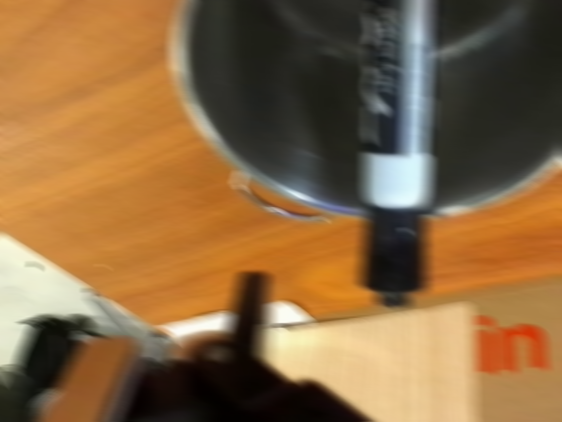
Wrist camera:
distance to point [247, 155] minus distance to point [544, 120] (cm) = 2.7
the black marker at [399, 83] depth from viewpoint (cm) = 12.5
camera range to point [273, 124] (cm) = 18.2
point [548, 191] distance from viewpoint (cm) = 24.6
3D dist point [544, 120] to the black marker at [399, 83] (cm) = 4.4
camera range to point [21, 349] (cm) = 249.0
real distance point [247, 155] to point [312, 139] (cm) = 2.6
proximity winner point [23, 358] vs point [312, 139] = point [312, 139]
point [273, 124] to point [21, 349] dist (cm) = 259.5
